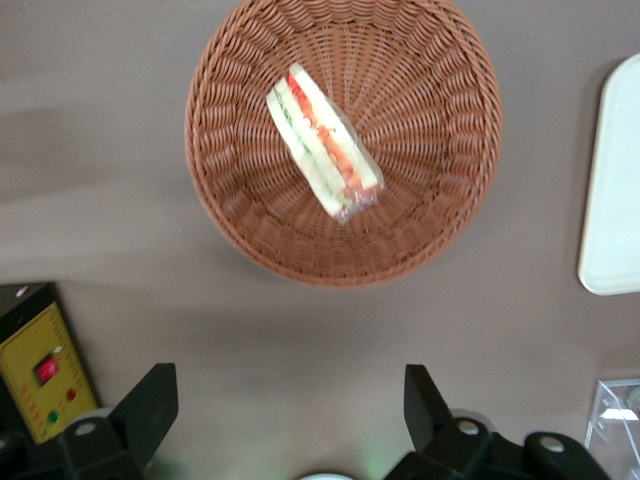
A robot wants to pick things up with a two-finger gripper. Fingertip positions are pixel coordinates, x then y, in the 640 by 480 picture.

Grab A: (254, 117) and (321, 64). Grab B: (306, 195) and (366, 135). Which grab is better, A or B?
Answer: B

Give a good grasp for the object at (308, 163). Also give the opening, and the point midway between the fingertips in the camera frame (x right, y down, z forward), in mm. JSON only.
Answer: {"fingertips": [[302, 186], [367, 143]], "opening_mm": 64, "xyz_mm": [10, -66, 321]}

